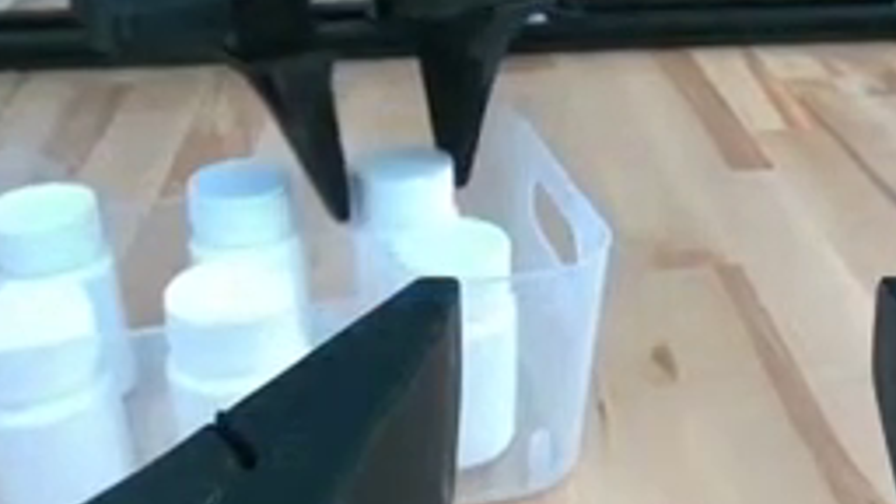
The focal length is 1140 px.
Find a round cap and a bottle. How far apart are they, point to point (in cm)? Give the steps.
Round cap: at (43, 236), depth ≈ 29.3 cm
Bottle: at (43, 411), depth ≈ 28.3 cm
Offset across the image ≈ 4.3 cm
Depth offset = 29.3 − 28.3 = 1.0 cm
Distance = √(offset across the image² + depth offset²) = √(4.3² + 1.0²) = 4.4 cm
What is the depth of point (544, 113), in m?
0.663
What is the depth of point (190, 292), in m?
0.309
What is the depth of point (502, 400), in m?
0.326
